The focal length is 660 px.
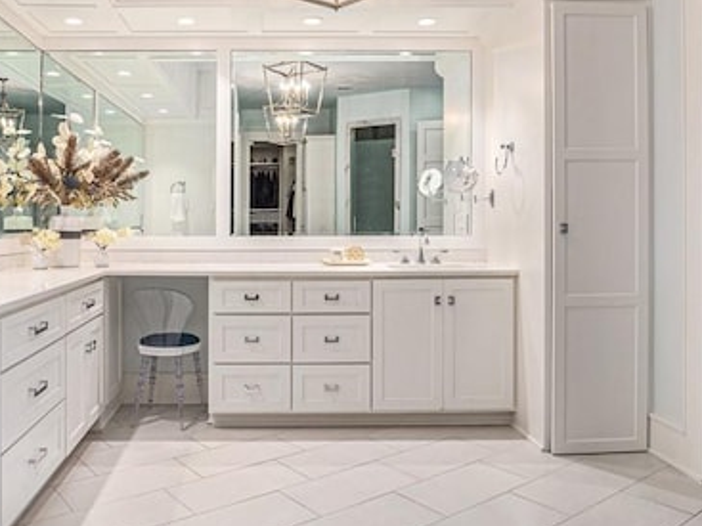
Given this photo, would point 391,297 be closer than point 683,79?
No

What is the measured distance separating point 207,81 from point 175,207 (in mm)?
817

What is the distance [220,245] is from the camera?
405cm

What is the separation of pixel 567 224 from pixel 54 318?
2336mm

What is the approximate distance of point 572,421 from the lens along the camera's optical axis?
10.8 feet

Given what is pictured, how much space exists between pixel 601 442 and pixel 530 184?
129 centimetres

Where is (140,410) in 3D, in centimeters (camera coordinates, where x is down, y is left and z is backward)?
(87, 125, -390)

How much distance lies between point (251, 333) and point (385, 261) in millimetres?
998

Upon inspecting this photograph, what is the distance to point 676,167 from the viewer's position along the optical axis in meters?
3.07

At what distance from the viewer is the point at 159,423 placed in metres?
3.66

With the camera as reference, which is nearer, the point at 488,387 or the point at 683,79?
the point at 683,79

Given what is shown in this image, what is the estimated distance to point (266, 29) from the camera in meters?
3.82

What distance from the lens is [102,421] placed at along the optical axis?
353 centimetres

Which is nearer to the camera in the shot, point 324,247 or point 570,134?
point 570,134

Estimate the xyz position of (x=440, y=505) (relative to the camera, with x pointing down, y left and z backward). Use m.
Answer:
(0.94, -0.34, -2.67)

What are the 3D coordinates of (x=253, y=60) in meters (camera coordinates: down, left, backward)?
(-1.27, 0.61, -4.04)

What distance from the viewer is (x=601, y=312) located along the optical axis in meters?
3.27

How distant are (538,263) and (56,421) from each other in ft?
7.54

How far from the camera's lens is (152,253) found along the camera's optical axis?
403 cm

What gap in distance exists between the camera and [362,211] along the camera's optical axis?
4131 millimetres

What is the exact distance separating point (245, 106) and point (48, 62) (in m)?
1.20
